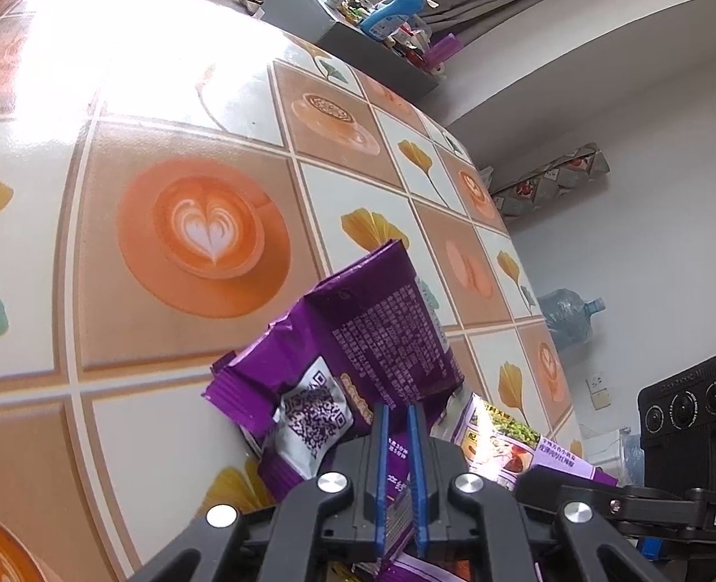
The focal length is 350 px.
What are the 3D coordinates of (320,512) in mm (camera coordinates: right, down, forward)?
(-9, 47, 64)

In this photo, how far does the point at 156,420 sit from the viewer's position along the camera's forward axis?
76 mm

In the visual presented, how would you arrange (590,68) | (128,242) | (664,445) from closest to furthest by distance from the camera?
(128,242), (664,445), (590,68)

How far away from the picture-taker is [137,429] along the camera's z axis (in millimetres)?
71

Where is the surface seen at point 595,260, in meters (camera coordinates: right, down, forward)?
(1.076, -0.172, 1.337)

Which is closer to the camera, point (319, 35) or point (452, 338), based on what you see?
point (452, 338)

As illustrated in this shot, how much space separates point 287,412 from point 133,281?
0.061 meters

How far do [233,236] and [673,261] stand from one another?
172.1cm

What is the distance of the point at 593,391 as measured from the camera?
1354 mm

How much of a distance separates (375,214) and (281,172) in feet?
0.203

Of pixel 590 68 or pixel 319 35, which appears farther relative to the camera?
pixel 590 68

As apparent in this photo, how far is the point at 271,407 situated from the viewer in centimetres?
9.4

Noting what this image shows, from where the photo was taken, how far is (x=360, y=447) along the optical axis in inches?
3.48

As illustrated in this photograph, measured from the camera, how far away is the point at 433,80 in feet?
3.387

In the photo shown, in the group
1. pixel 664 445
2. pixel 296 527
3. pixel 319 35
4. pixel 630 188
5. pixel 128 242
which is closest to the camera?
pixel 296 527

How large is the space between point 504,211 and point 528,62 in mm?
719

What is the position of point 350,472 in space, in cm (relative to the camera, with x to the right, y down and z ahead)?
(-0.3, 4.4, 7.8)

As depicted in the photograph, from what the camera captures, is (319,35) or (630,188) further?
(630,188)

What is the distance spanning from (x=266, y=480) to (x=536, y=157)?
70.06 inches

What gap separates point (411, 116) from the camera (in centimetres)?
33.6

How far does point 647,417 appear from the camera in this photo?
0.147 metres

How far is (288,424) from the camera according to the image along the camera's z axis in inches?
3.76

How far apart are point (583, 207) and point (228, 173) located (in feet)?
5.478
